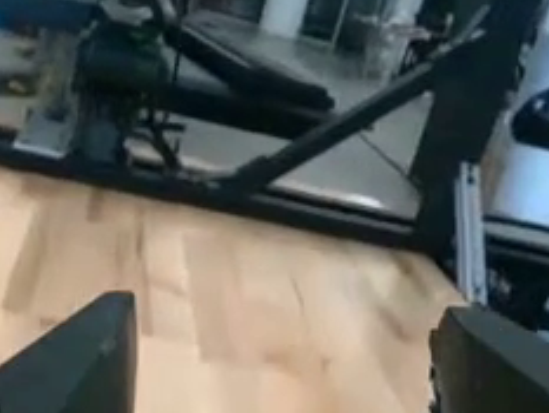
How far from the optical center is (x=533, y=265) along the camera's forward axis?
772 mm

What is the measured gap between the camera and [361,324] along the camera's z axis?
49.4cm

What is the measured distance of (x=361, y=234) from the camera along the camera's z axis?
65.5 centimetres

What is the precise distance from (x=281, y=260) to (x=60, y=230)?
15.7 centimetres

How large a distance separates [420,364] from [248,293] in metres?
0.114

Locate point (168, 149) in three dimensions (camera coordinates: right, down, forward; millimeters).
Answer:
(-93, -49, 658)

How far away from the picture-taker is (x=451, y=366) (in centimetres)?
10.1

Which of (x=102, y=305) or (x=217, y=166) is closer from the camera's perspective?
(x=102, y=305)

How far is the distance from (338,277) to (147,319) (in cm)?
16.7

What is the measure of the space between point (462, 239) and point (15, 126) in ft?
1.272

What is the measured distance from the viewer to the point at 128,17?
2.122 ft

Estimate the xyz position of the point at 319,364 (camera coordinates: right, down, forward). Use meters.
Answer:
(0.024, 0.089, 0.436)

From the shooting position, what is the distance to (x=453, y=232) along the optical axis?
2.277 feet

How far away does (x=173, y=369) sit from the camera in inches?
15.51

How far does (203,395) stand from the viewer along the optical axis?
0.381 metres

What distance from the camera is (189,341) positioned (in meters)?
0.421

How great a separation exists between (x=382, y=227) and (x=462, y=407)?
57.7 cm

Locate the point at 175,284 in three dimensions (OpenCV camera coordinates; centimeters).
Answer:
(-6.3, 4.8, 47.5)

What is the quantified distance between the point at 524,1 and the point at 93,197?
0.408m
